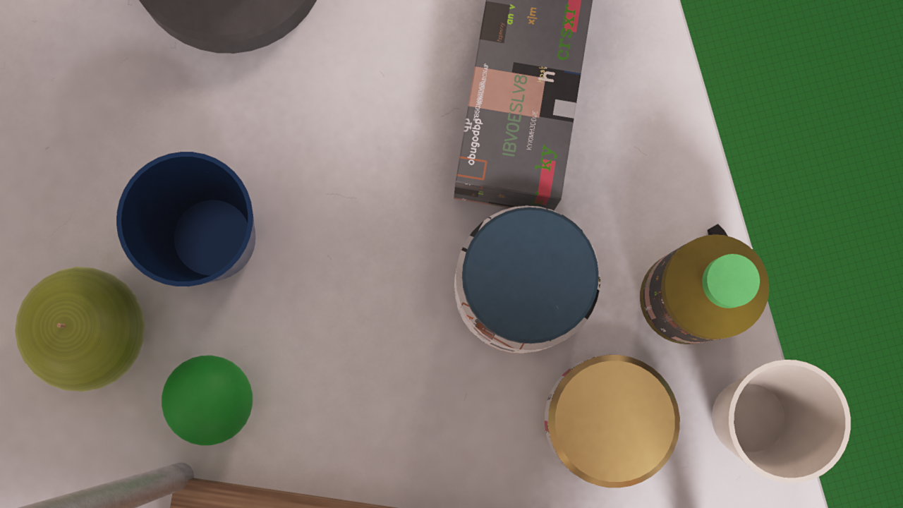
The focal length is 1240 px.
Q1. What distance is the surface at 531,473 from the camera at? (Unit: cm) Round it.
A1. ~82 cm

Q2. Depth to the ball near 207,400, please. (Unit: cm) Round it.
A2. ~77 cm

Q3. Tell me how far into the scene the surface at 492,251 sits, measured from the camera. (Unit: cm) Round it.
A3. ~74 cm

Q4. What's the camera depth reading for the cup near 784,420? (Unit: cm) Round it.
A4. ~82 cm

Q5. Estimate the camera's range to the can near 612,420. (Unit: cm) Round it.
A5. ~79 cm

